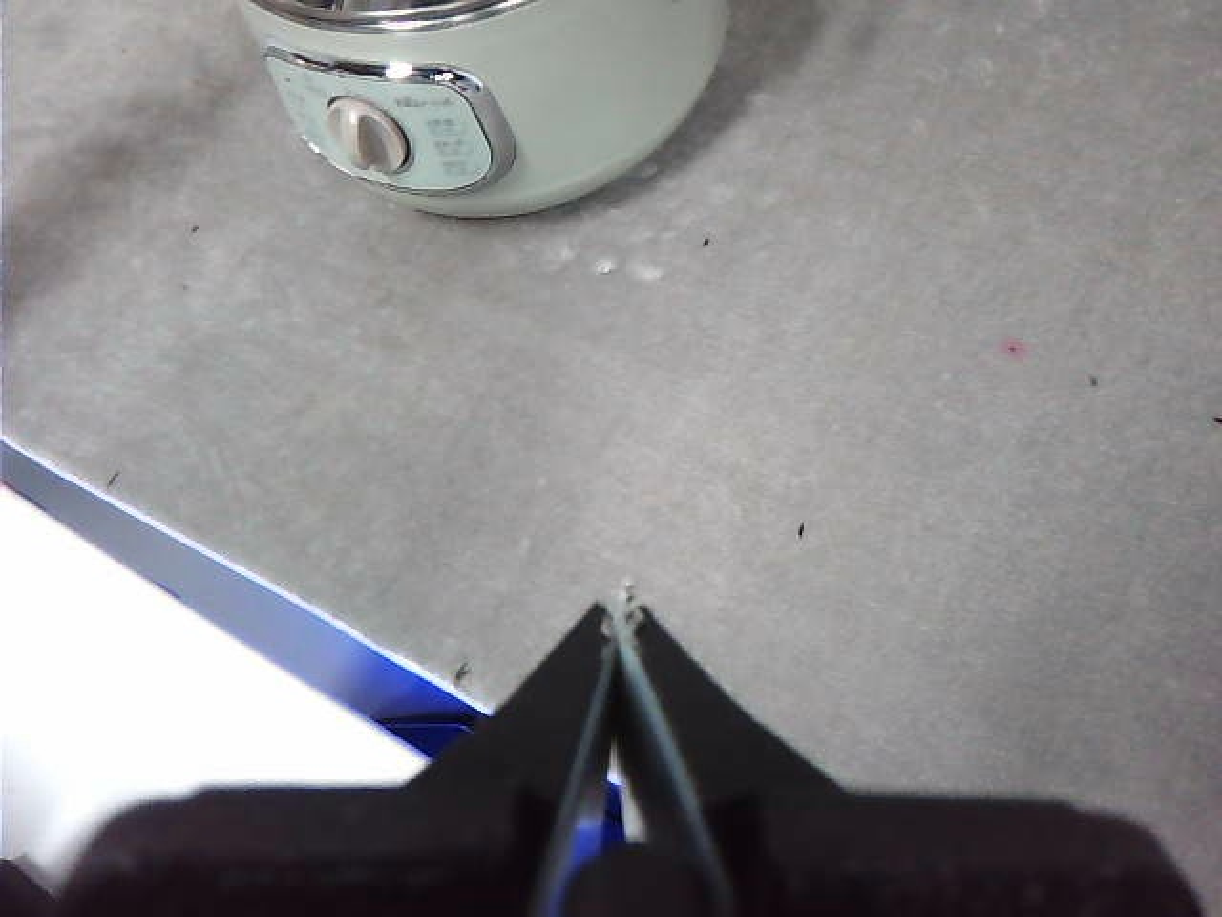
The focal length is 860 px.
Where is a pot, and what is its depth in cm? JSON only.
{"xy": [495, 96], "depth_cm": 38.2}
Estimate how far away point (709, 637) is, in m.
0.365
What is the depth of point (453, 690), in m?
0.372
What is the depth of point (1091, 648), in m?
0.341
